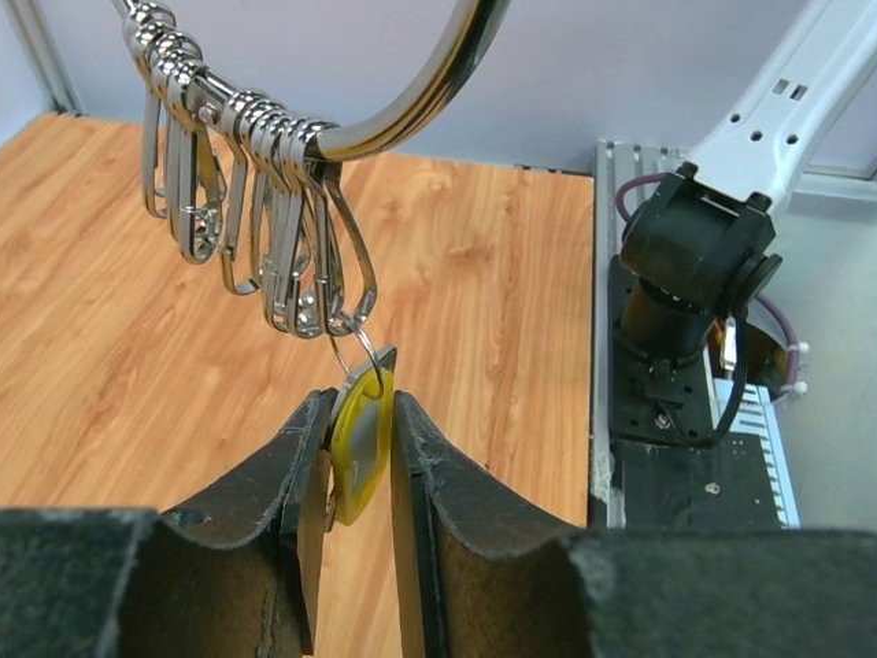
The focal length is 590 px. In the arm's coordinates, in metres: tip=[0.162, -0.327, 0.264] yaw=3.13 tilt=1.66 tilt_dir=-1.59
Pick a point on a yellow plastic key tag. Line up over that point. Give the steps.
Yellow plastic key tag: at (359, 424)
Spot straight below the gripper: (358, 403)
Gap right in the image ≈ 0.001 m
Gap up in the image ≈ -0.012 m
Image right, in the arm's axes = (cos(yaw), sin(yaw)) = (cos(3.13), sin(3.13)) = (-1.000, 0.012)
Image up, in the arm's axes = (-sin(yaw), cos(yaw)) = (-0.012, -1.000)
Move = gap right · image right + gap up · image up = 0.001 · (-1.000, 0.012) + (-0.012) · (-0.012, -1.000) = (-0.001, 0.012) m
New position = tip + move = (0.162, -0.327) + (-0.001, 0.012) = (0.161, -0.315) m
Distance to move = √((-0.001)² + 0.012²) = 0.012 m
Lined up to begin with (within 0.02 m)? 0.012 < 0.02, so yes
